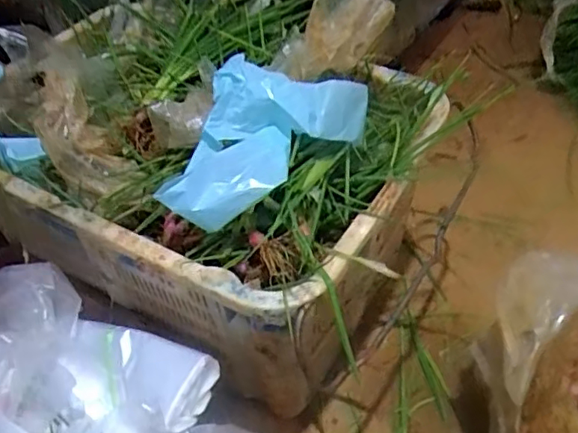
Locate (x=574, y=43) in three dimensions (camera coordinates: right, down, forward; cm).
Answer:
(65.8, -39.9, 131.7)

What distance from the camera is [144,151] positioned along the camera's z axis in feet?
2.548

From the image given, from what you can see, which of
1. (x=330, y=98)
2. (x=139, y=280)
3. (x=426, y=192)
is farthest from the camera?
(x=426, y=192)

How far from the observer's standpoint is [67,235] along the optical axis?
800 mm

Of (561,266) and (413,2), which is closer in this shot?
(561,266)

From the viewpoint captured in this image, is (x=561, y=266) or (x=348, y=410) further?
(x=348, y=410)

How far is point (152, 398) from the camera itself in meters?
0.704

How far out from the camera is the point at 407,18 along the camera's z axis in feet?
3.839

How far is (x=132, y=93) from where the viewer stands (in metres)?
0.885

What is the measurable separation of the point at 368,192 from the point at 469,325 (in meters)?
0.376

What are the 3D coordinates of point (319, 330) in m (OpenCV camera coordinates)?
(0.039, 0.143, 0.718)

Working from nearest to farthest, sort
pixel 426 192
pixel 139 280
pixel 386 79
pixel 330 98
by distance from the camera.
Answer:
pixel 330 98 < pixel 139 280 < pixel 386 79 < pixel 426 192

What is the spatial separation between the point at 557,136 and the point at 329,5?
31.97 inches

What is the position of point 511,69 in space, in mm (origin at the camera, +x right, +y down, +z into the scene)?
(565, -373, 1450)

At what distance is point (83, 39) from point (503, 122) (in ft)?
3.085

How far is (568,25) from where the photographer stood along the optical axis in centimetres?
135.5

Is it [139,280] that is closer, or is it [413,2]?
[139,280]

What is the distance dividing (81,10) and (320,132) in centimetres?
72.4

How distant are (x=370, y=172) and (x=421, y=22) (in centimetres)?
65.4

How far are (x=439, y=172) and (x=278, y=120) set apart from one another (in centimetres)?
50.0

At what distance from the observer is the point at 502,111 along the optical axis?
1391 millimetres

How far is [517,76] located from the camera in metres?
1.456

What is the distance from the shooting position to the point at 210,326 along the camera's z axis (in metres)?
0.765
